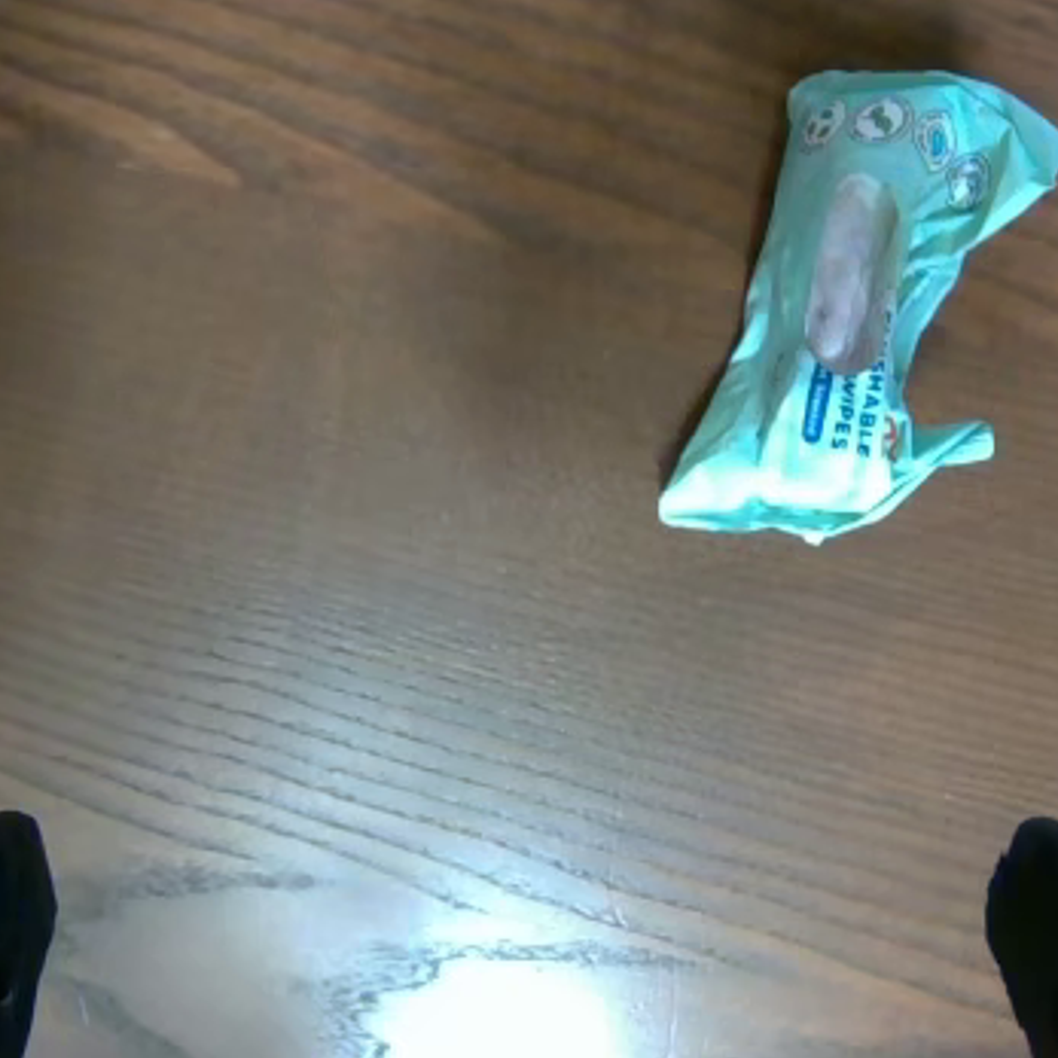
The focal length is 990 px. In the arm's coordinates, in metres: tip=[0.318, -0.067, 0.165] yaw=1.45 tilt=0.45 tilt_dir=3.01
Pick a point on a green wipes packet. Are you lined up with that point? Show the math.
Green wipes packet: pixel (922, 157)
Where the gripper would land: (504, 641)
Offset right in the picture ≈ 0.093 m
Offset up in the picture ≈ 0.117 m
Picture right, in the arm's axes = (cos(yaw), sin(yaw)) = (cos(1.45), sin(1.45)) = (0.121, 0.993)
Picture up, in the arm's axes = (-sin(yaw), cos(yaw)) = (-0.993, 0.121)
Move = offset right × picture right + offset up × picture up = 0.093 × (0.121, 0.993) + 0.117 × (-0.993, 0.121) = (-0.105, 0.107) m
Target = tip + move = (0.318, -0.067) + (-0.105, 0.107) = (0.213, 0.040) m
Length of the move = √((-0.105)² + 0.107²) = 0.150 m
Lined up (within 0.02 m)? 0.150 ≥ 0.02, so no
